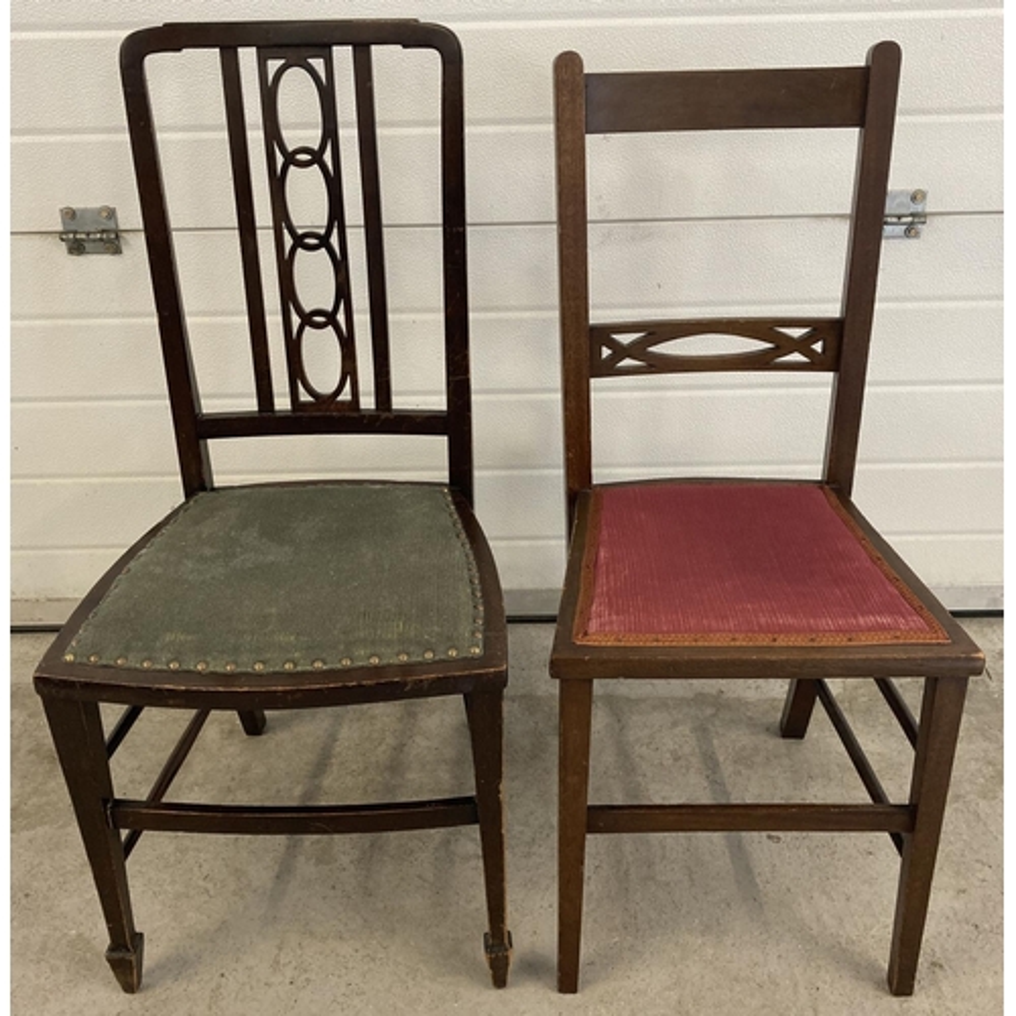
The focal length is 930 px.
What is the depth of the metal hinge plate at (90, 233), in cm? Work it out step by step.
Opposite edges: (59, 236), (120, 236)
Physical span ~ 11.6 cm
Apparent span = 120 - 59 = 61 px
Distance = focal length * physical span / apparent span = 930 * 11.6 / 61 = 176.9 cm
